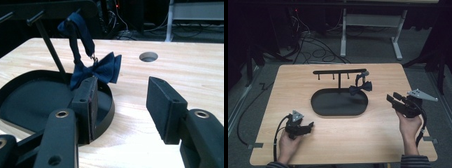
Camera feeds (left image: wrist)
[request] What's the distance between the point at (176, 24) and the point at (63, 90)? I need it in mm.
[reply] It comes to 1867 mm.
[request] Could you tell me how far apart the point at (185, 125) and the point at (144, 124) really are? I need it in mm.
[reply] My estimate is 207 mm.
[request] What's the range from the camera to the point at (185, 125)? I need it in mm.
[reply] Approximately 68 mm.
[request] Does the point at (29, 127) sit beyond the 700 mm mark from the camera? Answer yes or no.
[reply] no
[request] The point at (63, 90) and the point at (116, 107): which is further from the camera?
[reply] The point at (63, 90) sits farther back.
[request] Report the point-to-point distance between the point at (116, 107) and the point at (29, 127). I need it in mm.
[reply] Around 181 mm, point to point.
